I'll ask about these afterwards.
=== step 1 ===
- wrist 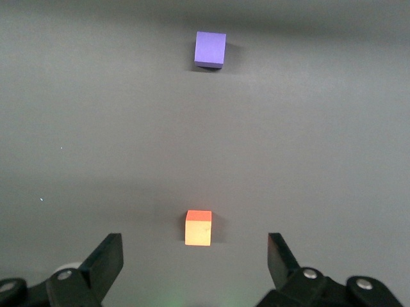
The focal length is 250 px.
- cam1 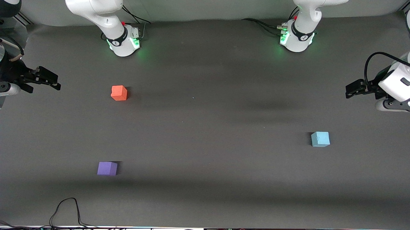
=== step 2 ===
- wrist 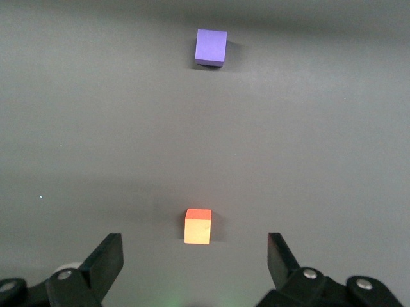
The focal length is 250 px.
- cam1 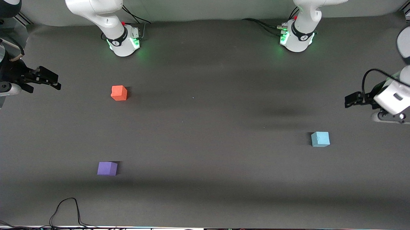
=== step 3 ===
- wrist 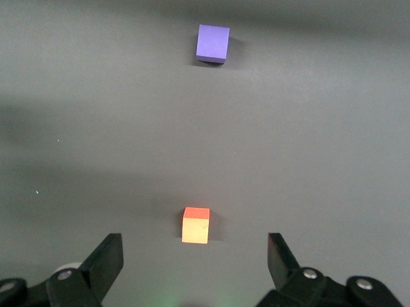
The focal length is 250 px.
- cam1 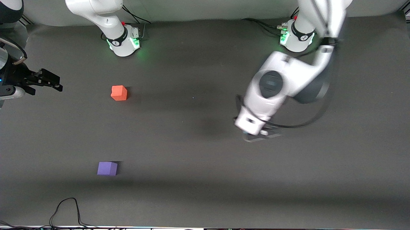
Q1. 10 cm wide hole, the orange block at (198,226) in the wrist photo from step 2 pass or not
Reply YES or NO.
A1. YES.

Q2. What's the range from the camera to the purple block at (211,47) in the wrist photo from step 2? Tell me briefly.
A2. 51.5 cm or so.

